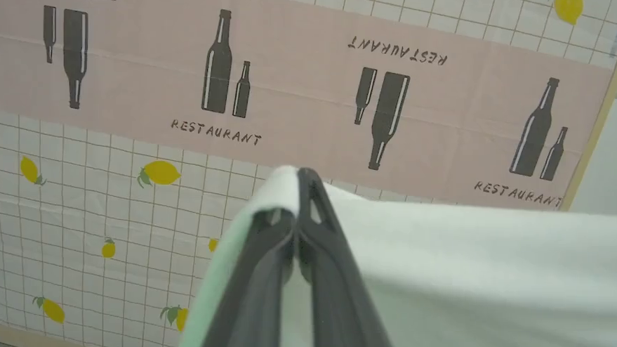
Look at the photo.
how far away is the panel seen at [271, 70] from the camera in this shot
(Unit: cm) Digits only.
61.6
Depth of the point at [577, 67] from the viewer, in cm? Digits only.
62.2
Let me know the depth of the point at [234, 81]. (Unit: cm) Digits only.
62.0
Say the depth of the point at [93, 278]. (Unit: cm) Digits only.
74.9
Estimate the distance between the camera and the point at [596, 118]. (Unit: cm) Digits only.
64.8
How far away does the point at [172, 273] sit from the point where this was shot, in cm? Digits only.
74.2
Estimate the distance that separates the panel seen at [271, 70] and the point at [172, 273]. (Unit: cm) Digits only.
48.2
